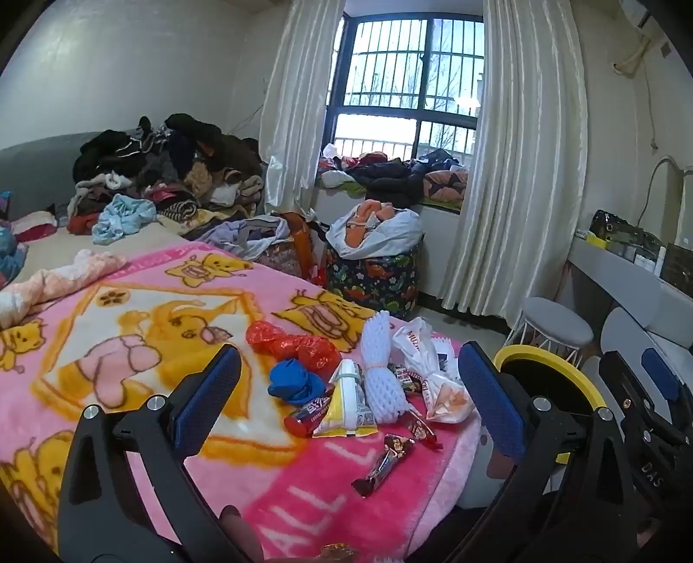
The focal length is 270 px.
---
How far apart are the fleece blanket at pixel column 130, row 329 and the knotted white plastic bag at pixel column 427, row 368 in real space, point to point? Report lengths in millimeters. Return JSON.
{"result_mm": 497}
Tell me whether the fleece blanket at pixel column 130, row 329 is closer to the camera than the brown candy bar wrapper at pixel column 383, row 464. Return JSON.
{"result": false}
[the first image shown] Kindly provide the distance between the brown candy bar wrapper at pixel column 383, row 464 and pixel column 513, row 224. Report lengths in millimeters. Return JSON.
{"result_mm": 1390}
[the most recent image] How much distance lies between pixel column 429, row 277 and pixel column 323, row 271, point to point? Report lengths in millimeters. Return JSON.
{"result_mm": 685}
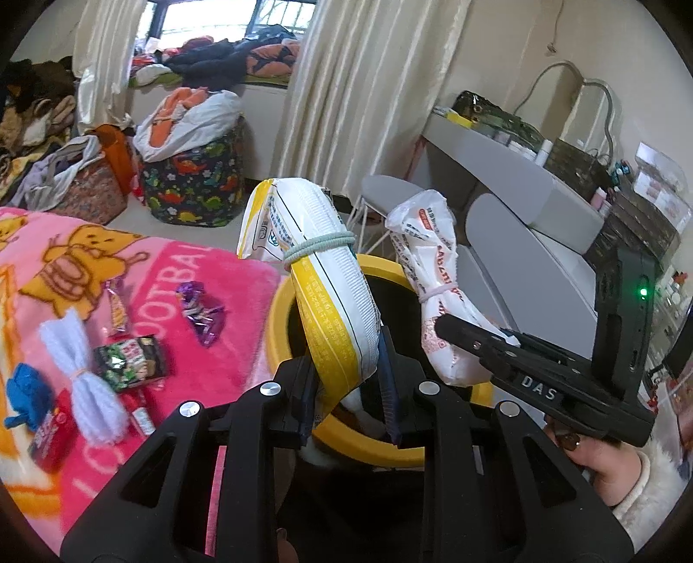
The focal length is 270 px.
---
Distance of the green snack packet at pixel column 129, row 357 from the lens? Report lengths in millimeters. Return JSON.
{"result_mm": 176}
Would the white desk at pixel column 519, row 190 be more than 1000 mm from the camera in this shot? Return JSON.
{"result": false}
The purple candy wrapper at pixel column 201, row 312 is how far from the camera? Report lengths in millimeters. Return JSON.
{"result_mm": 248}
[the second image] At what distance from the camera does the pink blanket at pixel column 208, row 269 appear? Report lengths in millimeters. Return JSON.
{"result_mm": 308}
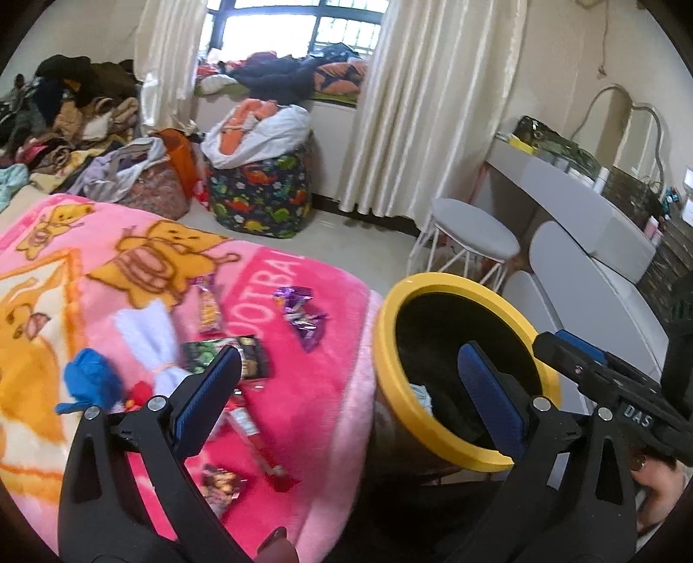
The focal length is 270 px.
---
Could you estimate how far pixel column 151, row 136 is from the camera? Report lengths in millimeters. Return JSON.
{"result_mm": 1059}
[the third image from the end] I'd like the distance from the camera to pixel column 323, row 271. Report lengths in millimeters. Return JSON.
{"result_mm": 1769}
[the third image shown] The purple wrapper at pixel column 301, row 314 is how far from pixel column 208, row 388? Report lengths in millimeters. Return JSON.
{"result_mm": 205}
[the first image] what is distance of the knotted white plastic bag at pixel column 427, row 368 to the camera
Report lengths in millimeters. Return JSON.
{"result_mm": 337}
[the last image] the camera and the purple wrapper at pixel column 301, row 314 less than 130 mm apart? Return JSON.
{"result": false}
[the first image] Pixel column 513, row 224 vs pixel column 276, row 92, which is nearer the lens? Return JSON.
{"result": "pixel column 513, row 224"}
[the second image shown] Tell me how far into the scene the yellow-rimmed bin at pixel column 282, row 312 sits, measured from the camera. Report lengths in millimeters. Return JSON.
{"result_mm": 246}
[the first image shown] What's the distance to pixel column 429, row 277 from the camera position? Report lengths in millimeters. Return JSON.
{"result_mm": 1622}
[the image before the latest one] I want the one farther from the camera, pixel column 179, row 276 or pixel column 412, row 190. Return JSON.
{"result": "pixel column 412, row 190"}
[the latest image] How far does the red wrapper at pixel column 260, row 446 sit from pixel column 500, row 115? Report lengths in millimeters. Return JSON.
{"result_mm": 1467}
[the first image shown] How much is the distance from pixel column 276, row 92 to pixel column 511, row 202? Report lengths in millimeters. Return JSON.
{"result_mm": 1799}
